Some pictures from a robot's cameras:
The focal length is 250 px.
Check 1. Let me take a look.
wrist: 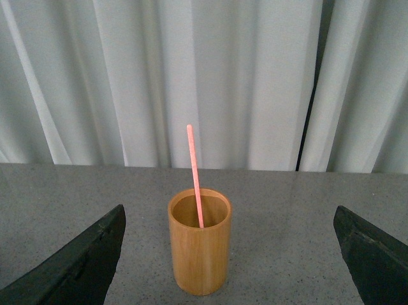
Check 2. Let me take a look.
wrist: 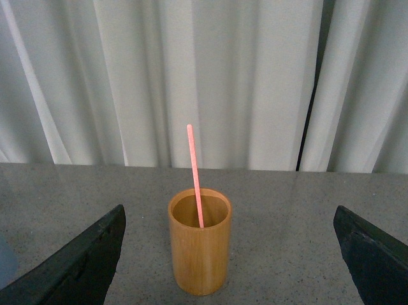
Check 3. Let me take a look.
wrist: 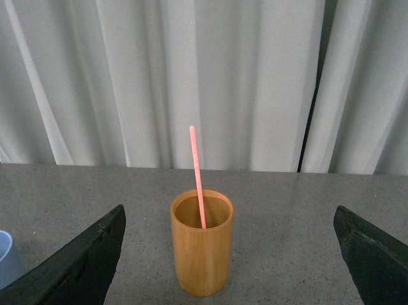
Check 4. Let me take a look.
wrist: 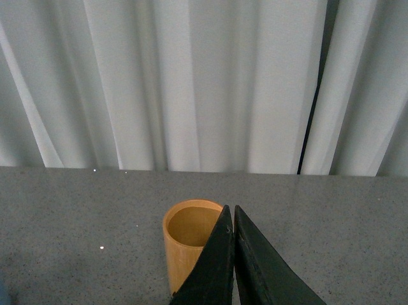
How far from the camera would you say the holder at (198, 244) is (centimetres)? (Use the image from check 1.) about 30.1 cm
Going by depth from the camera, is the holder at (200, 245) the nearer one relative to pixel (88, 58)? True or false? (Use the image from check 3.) true
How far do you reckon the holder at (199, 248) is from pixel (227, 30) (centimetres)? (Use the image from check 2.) about 41.5 cm
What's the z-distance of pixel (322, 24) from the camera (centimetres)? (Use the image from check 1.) about 49.1 cm
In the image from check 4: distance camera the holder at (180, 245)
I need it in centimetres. about 26.4 cm
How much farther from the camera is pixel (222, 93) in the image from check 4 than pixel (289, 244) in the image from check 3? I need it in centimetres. 9.6 cm
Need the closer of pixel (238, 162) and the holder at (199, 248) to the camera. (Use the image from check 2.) the holder at (199, 248)
